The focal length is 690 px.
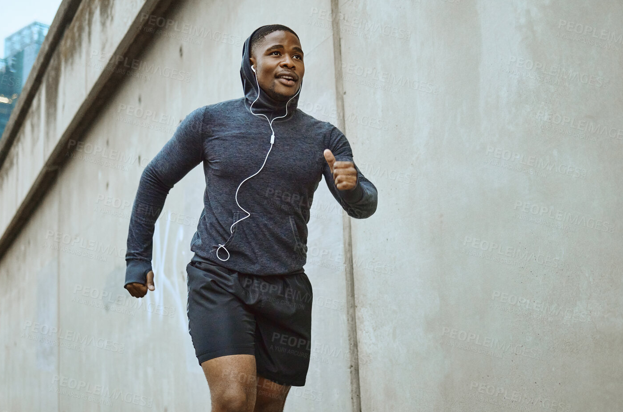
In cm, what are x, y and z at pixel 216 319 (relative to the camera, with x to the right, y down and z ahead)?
(-35, 41, 252)

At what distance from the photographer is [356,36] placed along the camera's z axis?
4.02 meters

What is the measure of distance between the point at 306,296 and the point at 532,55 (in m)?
1.43

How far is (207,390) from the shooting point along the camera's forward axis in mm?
4772

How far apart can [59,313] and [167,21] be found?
350 centimetres

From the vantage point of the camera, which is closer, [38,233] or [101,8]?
[101,8]

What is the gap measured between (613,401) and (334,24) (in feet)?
8.62

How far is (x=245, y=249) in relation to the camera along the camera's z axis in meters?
2.64

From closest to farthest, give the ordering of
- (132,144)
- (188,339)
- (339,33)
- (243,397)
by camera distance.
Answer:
1. (243,397)
2. (339,33)
3. (188,339)
4. (132,144)

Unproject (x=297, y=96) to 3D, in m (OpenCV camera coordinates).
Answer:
(-0.06, -0.45, 2.88)

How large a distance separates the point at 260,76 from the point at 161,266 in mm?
3152

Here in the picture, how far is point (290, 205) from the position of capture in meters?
2.75

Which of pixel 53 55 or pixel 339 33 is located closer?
pixel 339 33

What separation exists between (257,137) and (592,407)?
1.66 meters

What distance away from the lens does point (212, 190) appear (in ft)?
9.06

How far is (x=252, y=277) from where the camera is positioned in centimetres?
263

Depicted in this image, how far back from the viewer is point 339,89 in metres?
4.09

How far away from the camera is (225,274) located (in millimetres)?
2595

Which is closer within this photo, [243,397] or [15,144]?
[243,397]

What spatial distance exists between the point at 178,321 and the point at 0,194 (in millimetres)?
5428

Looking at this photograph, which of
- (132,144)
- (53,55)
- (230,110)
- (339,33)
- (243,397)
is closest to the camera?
(243,397)

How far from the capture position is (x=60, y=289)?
7.62 metres

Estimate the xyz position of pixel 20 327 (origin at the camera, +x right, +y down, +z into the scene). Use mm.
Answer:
(-3786, 1581, 9005)
